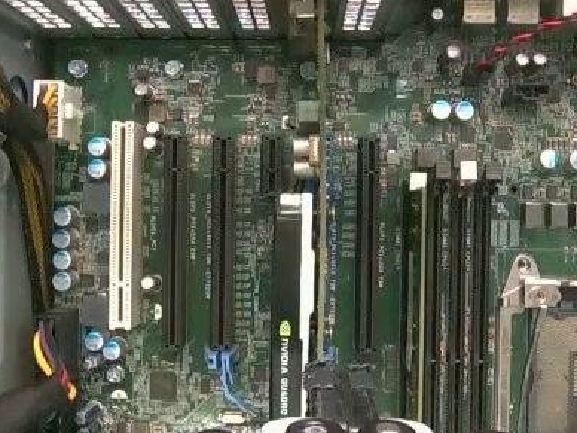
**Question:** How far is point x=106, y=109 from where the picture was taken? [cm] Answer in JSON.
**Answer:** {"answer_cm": 25}

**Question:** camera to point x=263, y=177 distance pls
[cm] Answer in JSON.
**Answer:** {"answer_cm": 25}

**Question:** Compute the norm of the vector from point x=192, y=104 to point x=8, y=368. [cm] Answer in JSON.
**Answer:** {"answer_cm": 13}

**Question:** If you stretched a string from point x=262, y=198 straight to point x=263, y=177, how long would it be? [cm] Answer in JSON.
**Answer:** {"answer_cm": 1}

